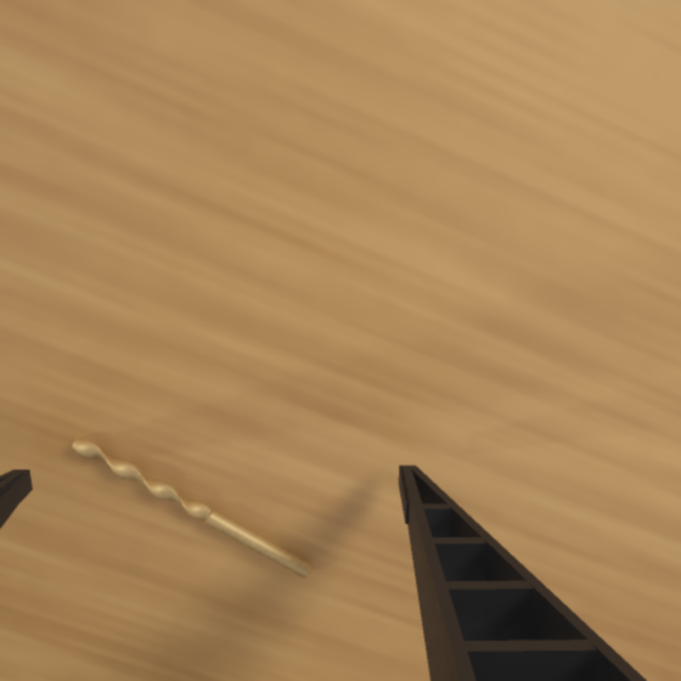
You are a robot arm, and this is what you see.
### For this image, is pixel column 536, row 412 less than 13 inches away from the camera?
Yes.

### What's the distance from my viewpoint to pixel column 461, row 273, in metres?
0.144 metres.

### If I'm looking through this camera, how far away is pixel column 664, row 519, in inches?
6.4 inches.

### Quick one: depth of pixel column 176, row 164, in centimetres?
13.7 centimetres.

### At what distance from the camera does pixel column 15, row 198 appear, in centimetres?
13.8 centimetres.

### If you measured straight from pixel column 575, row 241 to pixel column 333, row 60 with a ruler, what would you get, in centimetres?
6.3 centimetres.

